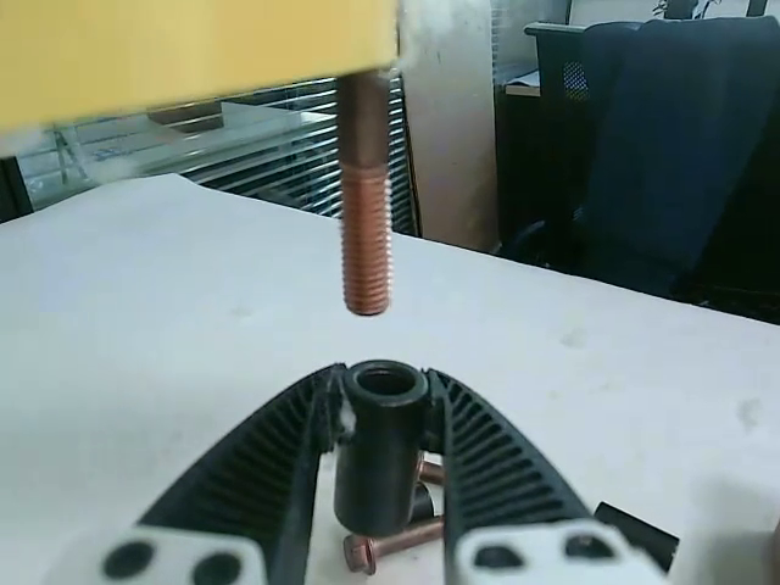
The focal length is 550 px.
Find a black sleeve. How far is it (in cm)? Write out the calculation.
Pixel: (379, 446)
Edges: (380, 538), (387, 361)
Size in the image = √((387 − 380)² + (538 − 361)²) = 177 px
Real size ≈ 4.2 cm
Distance = focal length × real size / size in the image = 550 × 4.2 / 177 = 13.1 cm
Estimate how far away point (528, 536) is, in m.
0.078
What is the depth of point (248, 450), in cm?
10.0
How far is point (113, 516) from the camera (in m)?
0.267
